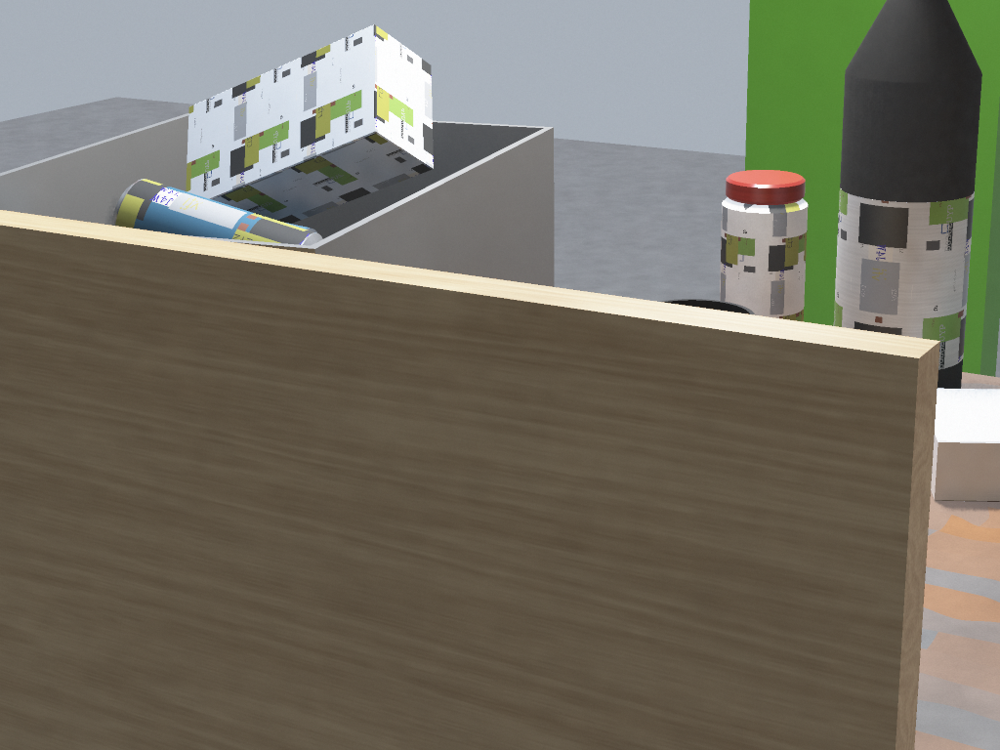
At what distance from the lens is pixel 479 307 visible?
1.996ft

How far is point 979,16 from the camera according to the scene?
2.454m

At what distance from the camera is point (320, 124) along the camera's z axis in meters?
1.236

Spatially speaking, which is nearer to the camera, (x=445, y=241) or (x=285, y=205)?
(x=445, y=241)

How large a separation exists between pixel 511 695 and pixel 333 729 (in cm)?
8.6

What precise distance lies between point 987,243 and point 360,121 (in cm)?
152.7

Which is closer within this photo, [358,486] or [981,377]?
[358,486]

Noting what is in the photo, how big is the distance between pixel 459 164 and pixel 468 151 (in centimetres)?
1.3

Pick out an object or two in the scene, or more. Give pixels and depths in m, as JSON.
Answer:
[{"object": "jar", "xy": [765, 243], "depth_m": 1.318}]

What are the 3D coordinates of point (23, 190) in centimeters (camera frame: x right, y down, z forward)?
(-32.6, -12.6, 125.1)

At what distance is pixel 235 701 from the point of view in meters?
0.719

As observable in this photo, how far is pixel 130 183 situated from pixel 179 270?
728mm

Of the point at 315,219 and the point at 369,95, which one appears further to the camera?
the point at 315,219

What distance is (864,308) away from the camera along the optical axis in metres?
1.213

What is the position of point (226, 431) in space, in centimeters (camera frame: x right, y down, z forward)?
(-10.3, 2.1, 68.3)

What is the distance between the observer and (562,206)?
5.336 m

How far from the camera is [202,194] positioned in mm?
1285

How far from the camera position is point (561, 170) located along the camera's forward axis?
229.92 inches
